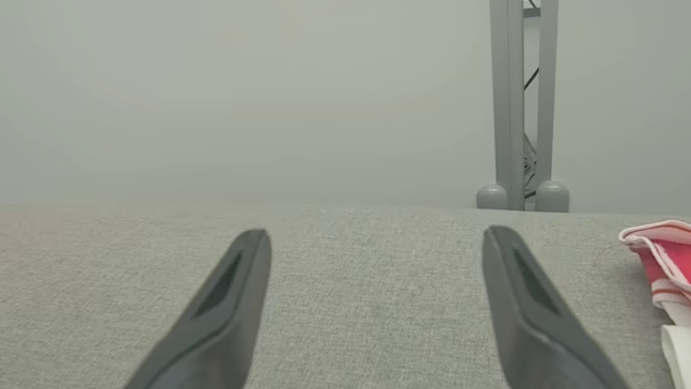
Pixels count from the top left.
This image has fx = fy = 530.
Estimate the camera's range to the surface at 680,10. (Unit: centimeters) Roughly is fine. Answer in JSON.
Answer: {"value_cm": 50}
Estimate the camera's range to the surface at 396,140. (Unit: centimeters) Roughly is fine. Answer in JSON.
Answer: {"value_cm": 66}
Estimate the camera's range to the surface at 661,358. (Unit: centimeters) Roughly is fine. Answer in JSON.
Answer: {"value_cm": 22}
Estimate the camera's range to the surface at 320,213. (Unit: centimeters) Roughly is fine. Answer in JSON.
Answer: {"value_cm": 41}
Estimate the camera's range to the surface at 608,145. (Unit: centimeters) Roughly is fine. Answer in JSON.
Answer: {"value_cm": 59}
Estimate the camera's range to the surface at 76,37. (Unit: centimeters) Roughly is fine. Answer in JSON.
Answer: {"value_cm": 74}
